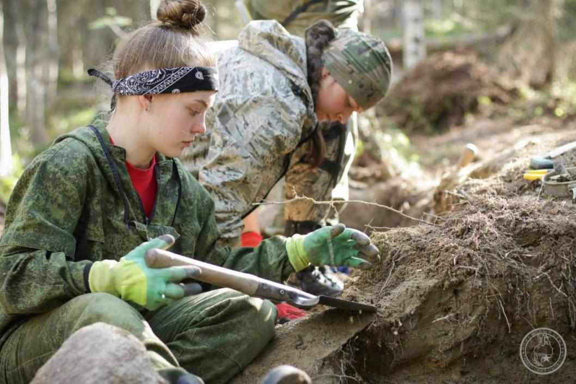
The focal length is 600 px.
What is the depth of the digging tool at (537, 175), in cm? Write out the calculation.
Opposite edges: (525, 171), (551, 170)
Actual size across the line of sight ≈ 14.3 cm
Size in the image = sqrt((551 - 525)^2 + (171 - 170)^2) = 26 px
Distance = focal length * actual size / size in the image = 600 * 14.3 / 26 = 330.0 cm
